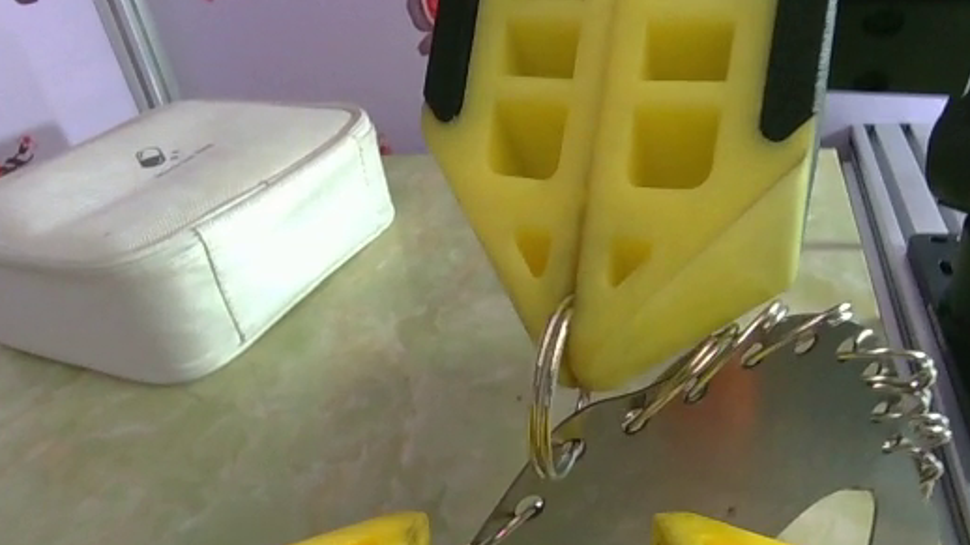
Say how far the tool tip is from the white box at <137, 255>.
approx. 15.2 inches
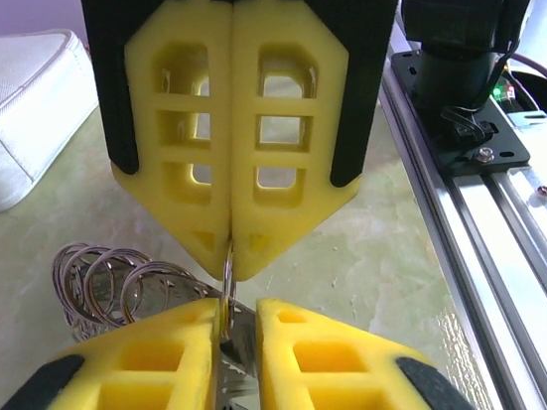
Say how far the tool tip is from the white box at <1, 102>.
approx. 16.3 inches
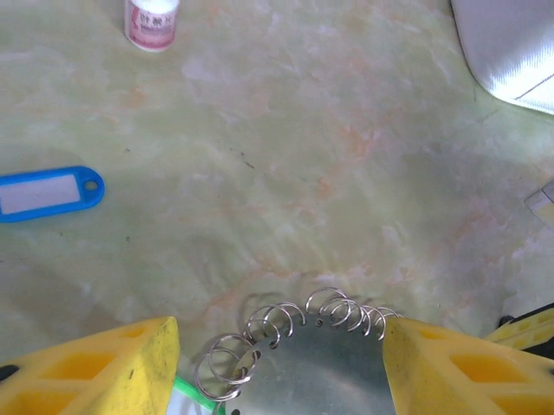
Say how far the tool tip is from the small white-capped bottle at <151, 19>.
approx. 6.7 inches
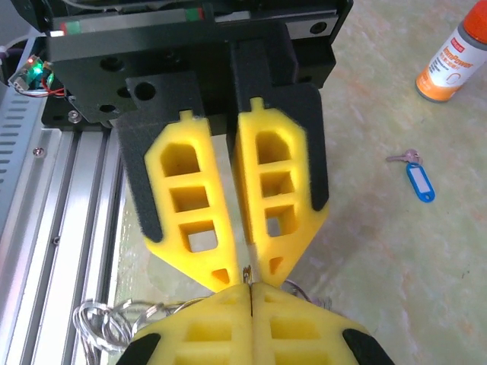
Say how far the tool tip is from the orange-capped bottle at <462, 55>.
approx. 15.2 inches
